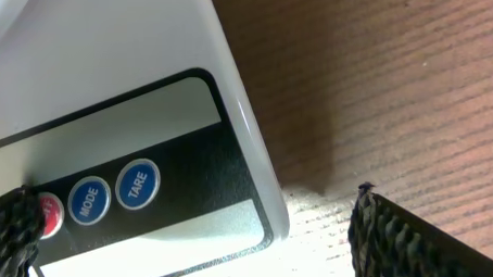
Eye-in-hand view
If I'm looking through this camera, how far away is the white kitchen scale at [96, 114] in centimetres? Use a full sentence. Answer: In camera coordinates, the white kitchen scale has a depth of 9 centimetres.
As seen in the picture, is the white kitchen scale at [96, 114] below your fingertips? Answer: No.
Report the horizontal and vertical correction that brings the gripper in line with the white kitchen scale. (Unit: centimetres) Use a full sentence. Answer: The planar move that aligns the end effector with the white kitchen scale is 2 centimetres left and 3 centimetres up.
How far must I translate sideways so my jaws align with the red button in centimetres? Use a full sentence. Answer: The arm's lateral step to align the jaws with the red button is 4 centimetres left.
